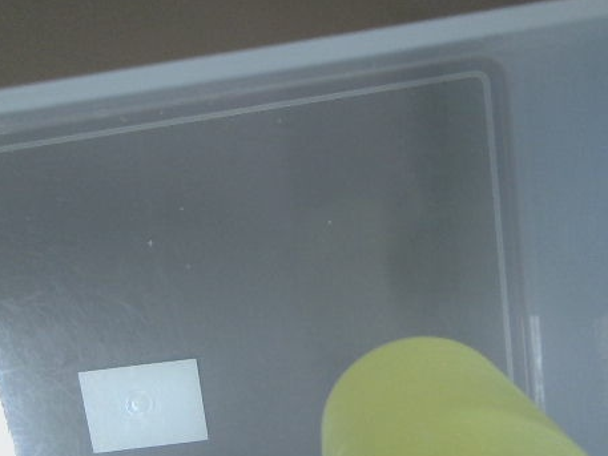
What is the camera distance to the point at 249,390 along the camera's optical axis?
241 millimetres

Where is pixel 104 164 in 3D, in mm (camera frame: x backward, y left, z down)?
(-217, 70, -23)

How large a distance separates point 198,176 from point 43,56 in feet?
0.216

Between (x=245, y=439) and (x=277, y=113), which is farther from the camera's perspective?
(x=245, y=439)

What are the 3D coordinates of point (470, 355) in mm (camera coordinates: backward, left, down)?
(-179, -47, 36)

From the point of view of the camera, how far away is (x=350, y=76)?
0.215 metres

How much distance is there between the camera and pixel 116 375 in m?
0.236

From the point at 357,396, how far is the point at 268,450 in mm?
95

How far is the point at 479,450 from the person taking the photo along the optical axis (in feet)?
0.450

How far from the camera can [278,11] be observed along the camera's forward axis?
0.208 metres

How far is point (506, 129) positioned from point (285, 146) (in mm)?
79

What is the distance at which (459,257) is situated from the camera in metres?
0.233

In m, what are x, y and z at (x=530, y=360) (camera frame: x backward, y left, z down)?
(-0.245, -0.088, 0.052)

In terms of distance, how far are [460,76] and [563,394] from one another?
133 mm

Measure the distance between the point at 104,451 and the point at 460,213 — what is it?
16.5cm

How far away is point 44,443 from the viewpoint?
24.1cm

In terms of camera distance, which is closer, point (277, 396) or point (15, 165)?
point (15, 165)

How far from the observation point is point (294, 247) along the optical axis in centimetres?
22.8

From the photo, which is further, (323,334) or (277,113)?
(323,334)

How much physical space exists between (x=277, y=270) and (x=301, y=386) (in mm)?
48

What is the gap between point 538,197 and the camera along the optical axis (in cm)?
22.9
